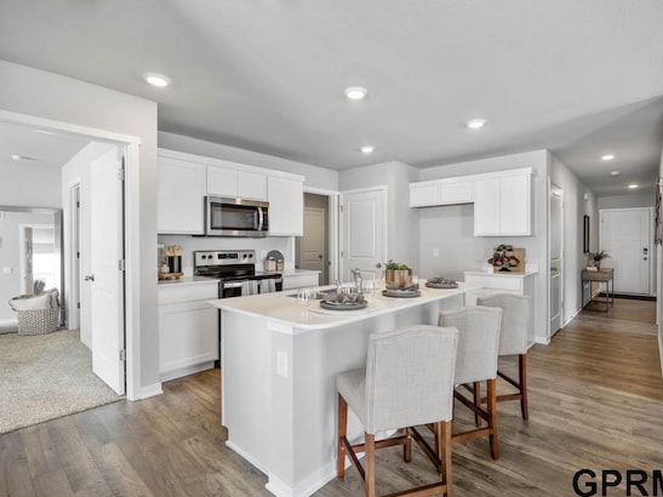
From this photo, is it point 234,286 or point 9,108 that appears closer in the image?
point 9,108

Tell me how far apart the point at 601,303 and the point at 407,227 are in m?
5.16

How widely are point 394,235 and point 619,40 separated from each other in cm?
341

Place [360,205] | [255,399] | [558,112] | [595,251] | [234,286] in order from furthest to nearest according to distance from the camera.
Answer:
[595,251]
[360,205]
[234,286]
[558,112]
[255,399]

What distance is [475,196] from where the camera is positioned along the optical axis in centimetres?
474

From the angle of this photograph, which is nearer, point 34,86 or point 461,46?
point 461,46

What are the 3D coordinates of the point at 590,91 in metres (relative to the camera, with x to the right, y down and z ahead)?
(2.03, -1.23, 2.71)

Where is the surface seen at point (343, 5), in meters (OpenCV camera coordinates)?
(0.07, -1.23, 1.82)

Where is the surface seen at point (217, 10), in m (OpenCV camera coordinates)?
(-0.58, -1.23, 1.88)

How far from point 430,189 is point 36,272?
6136 mm

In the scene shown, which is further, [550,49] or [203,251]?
[203,251]

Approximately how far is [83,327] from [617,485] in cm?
549

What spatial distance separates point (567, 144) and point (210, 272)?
452cm

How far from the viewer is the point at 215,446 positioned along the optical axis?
234 centimetres

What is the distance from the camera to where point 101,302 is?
3497mm

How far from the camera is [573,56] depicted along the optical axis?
2.21 meters

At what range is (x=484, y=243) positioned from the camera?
5.03m

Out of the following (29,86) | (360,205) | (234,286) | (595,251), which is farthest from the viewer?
(595,251)

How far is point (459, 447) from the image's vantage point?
2272 mm

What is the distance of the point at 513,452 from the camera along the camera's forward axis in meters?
2.18

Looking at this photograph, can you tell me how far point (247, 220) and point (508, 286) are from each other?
10.5 ft

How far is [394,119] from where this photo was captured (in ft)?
11.4

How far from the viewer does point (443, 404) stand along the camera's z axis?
1.72 meters
